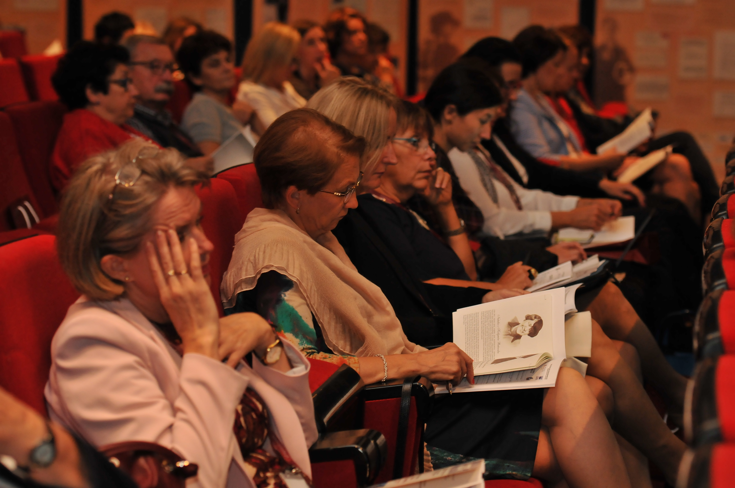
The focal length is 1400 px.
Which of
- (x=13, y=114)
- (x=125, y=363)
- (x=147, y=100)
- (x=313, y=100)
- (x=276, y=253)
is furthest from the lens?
(x=147, y=100)

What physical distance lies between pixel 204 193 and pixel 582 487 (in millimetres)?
1105

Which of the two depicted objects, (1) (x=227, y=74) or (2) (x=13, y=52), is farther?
(2) (x=13, y=52)

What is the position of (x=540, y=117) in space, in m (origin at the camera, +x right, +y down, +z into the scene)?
(1.02, -0.75, 8.27)

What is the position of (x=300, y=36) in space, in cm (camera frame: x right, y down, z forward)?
(-43, -133, 896)

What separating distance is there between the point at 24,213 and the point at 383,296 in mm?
1746

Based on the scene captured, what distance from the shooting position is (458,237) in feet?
16.2

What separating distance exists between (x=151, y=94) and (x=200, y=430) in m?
4.78

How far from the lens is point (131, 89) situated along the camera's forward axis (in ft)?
19.0

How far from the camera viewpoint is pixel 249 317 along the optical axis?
2.58 m

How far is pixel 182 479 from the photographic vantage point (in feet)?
6.66

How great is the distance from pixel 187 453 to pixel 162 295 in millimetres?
297

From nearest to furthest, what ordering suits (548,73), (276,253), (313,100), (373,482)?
(373,482), (276,253), (313,100), (548,73)

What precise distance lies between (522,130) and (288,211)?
4.64 metres

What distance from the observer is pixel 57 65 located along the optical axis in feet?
19.1

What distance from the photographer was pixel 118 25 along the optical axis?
866cm

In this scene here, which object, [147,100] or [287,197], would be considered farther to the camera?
[147,100]

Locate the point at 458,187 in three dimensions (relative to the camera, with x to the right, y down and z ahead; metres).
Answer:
(0.36, -0.22, 5.50)

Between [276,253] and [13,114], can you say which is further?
[13,114]

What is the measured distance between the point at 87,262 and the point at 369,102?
184cm

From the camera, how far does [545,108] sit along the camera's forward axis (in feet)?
28.2

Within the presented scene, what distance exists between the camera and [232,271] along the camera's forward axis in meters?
3.12

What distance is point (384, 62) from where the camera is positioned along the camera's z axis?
437 inches
